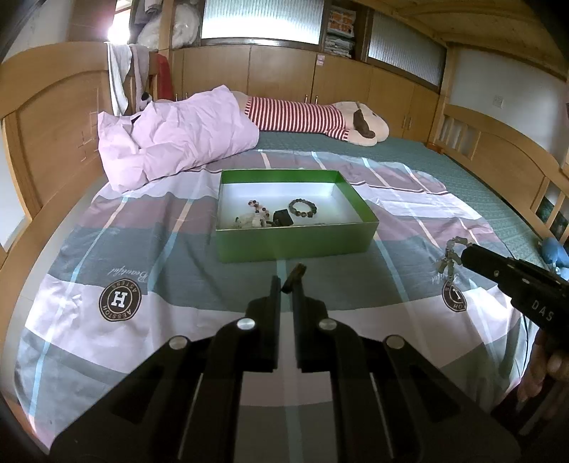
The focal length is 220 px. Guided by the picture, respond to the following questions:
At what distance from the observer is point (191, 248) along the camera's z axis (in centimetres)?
35.9

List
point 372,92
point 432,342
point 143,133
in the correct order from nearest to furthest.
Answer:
point 432,342 → point 143,133 → point 372,92

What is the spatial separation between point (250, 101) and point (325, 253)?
89.3 centimetres

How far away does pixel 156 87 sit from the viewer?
78.7 centimetres

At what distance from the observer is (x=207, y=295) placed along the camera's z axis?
0.960ft

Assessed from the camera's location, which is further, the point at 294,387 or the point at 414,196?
the point at 414,196

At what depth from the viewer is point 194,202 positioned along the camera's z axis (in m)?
0.470

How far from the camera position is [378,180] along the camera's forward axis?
0.677 metres

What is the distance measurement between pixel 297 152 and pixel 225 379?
2.588ft

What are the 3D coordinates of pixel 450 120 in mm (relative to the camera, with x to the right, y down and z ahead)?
(1267, -804, 1168)

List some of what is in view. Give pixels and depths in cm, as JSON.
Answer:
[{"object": "checked bedsheet", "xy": [142, 249], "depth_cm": 33.7}]

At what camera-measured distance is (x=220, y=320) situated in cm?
26.4

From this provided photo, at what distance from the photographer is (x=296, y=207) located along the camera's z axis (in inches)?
19.37

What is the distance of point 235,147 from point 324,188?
1.116 ft

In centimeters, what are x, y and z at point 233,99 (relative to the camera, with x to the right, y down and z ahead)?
(-18.9, -46.9, 69.9)

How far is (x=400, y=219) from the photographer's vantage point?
50.0cm

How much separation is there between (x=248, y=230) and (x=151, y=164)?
1.250ft

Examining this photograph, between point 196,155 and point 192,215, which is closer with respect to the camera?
point 192,215
